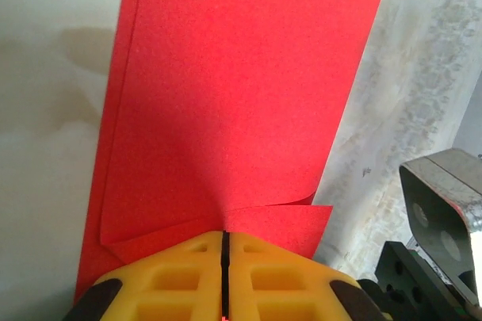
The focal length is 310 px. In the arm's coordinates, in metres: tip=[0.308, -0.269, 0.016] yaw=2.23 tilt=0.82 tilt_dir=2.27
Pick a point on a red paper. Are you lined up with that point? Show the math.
Red paper: pixel (241, 36)
Spot straight below the gripper: (218, 242)
Gap right in the image ≈ 0.008 m
Gap up in the image ≈ 0.061 m
Image right, in the arm's axes = (cos(yaw), sin(yaw)) = (cos(2.23), sin(2.23)) = (-0.612, 0.790)
Image up, in the arm's axes = (-sin(yaw), cos(yaw)) = (-0.790, -0.612)
Move = gap right · image right + gap up · image up = 0.008 · (-0.612, 0.790) + 0.061 · (-0.790, -0.612) = (-0.053, -0.031) m
Target = tip + move = (0.308, -0.269) + (-0.053, -0.031) = (0.255, -0.300) m
Distance to move = √((-0.053)² + (-0.031)²) = 0.061 m
Lined up (within 0.02 m)? 0.061 ≥ 0.02, so no
